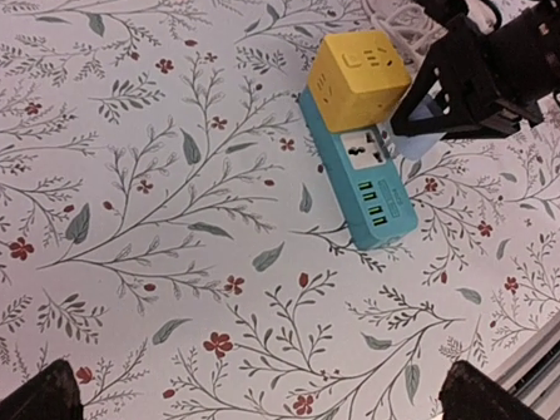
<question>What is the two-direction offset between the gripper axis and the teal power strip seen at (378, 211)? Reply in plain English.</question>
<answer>Shift 0.094 m to the right and 0.080 m down.</answer>
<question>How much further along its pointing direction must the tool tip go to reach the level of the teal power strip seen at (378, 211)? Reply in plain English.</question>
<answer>Close to 0.226 m.</answer>
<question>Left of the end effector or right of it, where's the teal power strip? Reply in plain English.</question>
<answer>Looks like right.</answer>
